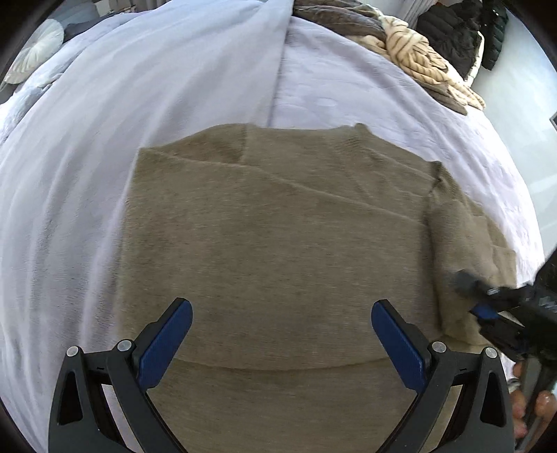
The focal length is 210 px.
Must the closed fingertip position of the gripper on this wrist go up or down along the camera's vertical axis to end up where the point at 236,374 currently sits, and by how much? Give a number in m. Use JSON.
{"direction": "down", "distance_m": 0.054}

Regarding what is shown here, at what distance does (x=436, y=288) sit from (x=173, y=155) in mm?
258

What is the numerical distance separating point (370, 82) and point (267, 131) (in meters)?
0.22

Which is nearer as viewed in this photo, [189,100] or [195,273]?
[195,273]

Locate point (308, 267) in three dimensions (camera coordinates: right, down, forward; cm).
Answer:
(2.0, 2.2, 14.5)

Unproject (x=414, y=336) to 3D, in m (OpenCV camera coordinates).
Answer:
(0.055, 0.041, 0.067)

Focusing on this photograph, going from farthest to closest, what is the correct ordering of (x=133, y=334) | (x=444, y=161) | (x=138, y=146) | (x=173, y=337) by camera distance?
(x=444, y=161), (x=138, y=146), (x=133, y=334), (x=173, y=337)

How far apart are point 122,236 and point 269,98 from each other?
0.660ft

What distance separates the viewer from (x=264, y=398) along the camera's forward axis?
0.369 ft

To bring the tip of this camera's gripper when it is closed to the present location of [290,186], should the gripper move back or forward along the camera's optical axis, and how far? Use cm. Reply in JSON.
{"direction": "forward", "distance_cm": 3.1}

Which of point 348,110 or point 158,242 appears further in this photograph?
point 348,110

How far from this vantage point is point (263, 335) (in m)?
0.13

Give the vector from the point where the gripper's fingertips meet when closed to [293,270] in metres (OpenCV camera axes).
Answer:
(0.010, -0.012, 0.013)

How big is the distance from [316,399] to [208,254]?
12.6 centimetres

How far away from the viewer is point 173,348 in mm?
80

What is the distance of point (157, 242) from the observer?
13.3 cm

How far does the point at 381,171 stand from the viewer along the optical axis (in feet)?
0.61

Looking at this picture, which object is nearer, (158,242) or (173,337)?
(173,337)

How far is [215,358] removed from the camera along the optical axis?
0.12 metres

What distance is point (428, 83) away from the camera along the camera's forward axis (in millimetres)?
286

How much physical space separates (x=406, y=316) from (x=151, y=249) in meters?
0.20

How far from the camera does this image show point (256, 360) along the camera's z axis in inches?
4.77

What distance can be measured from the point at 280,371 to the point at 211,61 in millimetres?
337

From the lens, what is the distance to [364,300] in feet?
0.47

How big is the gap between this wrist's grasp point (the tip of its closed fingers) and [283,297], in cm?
0.9

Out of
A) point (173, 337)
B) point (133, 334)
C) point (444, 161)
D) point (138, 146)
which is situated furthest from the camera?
point (444, 161)

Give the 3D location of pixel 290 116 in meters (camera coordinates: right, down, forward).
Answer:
(0.012, -0.124, 0.200)
